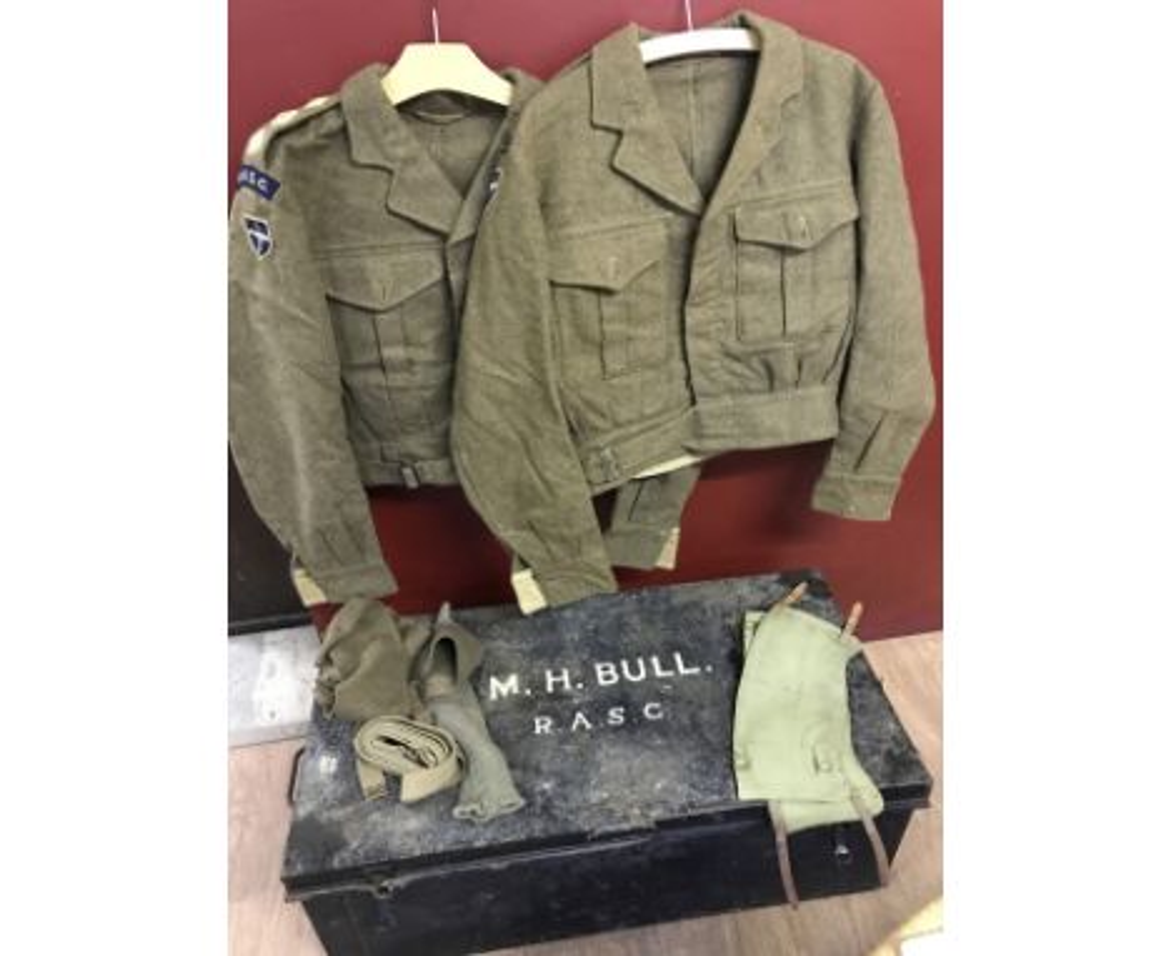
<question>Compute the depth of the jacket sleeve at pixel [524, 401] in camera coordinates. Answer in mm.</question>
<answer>Approx. 1246 mm</answer>
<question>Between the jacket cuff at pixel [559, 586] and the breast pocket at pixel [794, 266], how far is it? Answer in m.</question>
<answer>Approx. 0.480 m</answer>
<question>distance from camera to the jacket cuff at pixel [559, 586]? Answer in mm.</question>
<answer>Approx. 1350 mm</answer>
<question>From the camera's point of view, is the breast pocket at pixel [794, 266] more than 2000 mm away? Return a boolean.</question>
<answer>False</answer>
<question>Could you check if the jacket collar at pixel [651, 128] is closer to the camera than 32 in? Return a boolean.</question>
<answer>False</answer>
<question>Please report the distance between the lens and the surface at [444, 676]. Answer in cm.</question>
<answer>Approx. 142.2 cm</answer>
